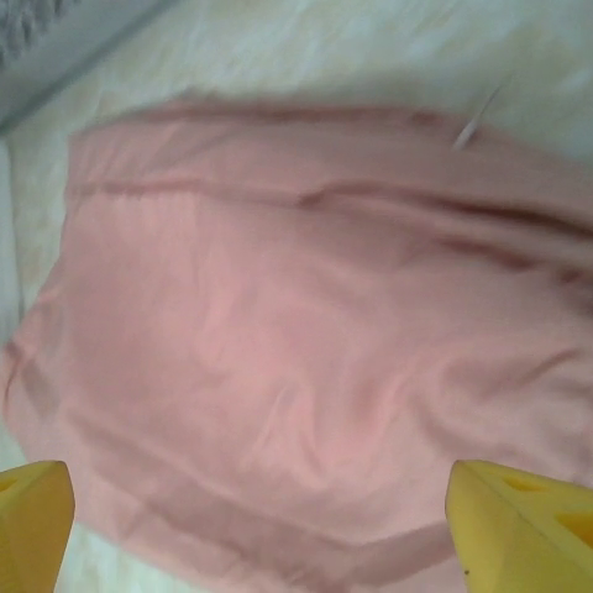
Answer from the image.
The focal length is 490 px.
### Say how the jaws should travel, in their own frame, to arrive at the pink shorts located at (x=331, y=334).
1.4 inches to the right, 1.8 inches down and 5.5 inches forward

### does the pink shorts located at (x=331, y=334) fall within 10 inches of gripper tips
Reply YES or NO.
YES

